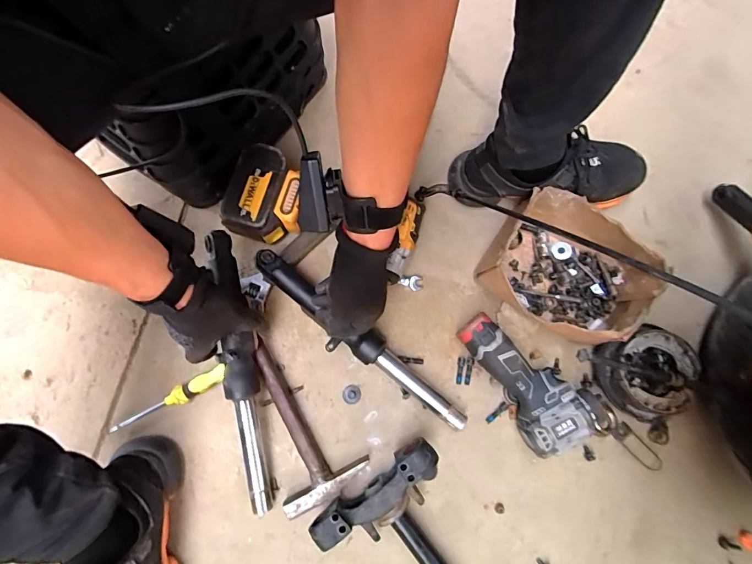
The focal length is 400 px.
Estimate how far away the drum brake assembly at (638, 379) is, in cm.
53.9
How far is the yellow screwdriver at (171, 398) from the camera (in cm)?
53.9
